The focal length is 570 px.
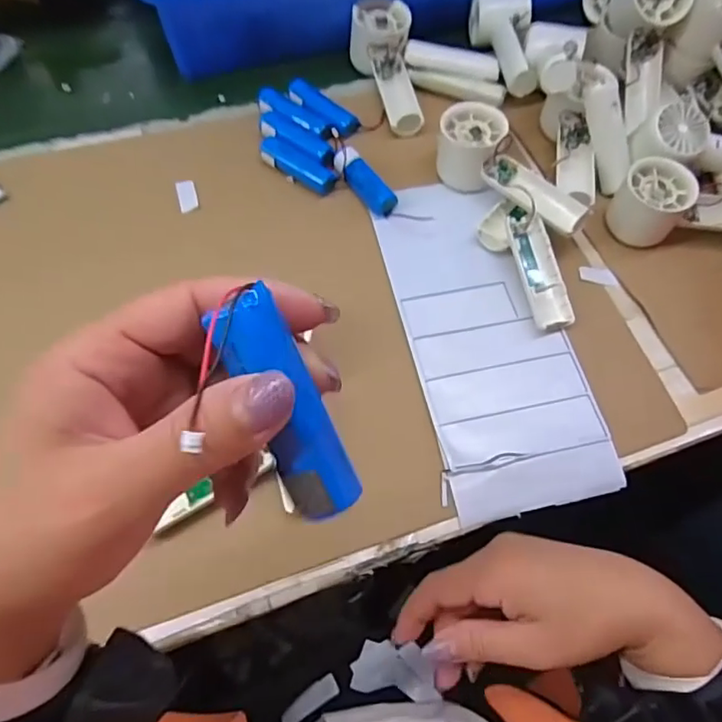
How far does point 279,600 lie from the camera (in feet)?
1.22

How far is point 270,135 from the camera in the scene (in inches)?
20.48

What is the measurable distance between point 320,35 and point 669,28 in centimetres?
33.7

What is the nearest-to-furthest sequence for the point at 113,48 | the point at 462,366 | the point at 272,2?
the point at 462,366
the point at 272,2
the point at 113,48

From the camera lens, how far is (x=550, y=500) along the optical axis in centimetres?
40.6

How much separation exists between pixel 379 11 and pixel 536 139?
202 millimetres

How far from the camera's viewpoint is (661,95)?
55.0 centimetres

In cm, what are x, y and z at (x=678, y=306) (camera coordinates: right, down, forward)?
(26.7, -4.6, 47.3)

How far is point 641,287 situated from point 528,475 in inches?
7.94

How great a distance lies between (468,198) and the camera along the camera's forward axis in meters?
0.51

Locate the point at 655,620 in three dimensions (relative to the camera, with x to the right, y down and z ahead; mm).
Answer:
(149, 131, 287)

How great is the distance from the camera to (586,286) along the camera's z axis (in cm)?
48.7

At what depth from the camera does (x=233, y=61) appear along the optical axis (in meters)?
0.57

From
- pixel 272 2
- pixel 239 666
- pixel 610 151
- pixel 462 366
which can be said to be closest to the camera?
pixel 462 366

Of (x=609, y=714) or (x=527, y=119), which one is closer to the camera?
(x=609, y=714)

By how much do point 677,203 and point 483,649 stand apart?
1.245 feet

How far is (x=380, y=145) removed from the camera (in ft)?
1.75

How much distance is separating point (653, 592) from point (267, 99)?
49.8 cm

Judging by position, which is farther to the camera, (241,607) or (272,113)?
(272,113)

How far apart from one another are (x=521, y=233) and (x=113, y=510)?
399 millimetres

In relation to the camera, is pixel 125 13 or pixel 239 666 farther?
pixel 239 666

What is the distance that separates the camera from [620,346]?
0.47 meters

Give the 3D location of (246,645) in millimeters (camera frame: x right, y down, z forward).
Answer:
(-203, 508, 1032)
